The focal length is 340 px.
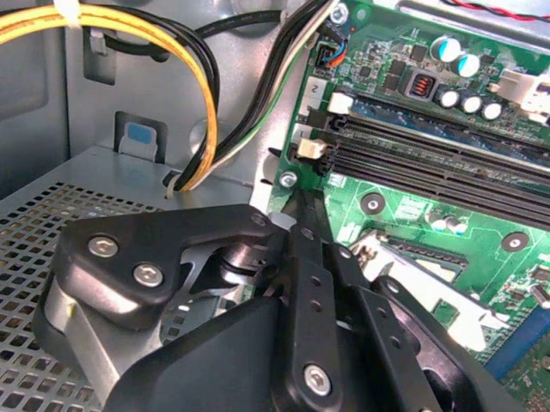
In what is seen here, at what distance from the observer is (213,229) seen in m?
0.095

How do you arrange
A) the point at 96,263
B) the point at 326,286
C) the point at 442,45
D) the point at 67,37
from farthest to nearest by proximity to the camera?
the point at 67,37, the point at 442,45, the point at 326,286, the point at 96,263

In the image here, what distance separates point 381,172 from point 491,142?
0.047 metres

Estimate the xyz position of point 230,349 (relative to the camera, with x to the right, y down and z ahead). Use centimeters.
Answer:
(-0.8, 2.8, 6.6)

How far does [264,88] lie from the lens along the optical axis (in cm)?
13.0

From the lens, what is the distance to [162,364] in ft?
0.187

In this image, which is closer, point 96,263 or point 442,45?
point 96,263

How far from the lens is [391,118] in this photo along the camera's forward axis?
0.133m

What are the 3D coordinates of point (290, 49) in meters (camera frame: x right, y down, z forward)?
(0.006, -0.055, 0.122)

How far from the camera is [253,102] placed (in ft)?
0.445

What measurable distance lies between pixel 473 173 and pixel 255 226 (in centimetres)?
10.0

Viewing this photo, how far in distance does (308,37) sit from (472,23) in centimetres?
5.8

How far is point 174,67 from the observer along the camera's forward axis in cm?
15.2

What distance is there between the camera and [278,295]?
0.089 meters

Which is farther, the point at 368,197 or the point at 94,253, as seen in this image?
the point at 368,197

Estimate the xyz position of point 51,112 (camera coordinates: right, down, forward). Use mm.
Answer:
(-106, -43, 160)

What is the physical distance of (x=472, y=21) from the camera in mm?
118

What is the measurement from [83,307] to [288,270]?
0.156 ft

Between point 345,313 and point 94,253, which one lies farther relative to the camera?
point 345,313

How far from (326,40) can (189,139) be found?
0.080 meters

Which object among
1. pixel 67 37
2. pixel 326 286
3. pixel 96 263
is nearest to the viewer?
pixel 96 263

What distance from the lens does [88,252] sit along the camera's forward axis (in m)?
0.067

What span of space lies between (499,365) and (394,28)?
0.191m
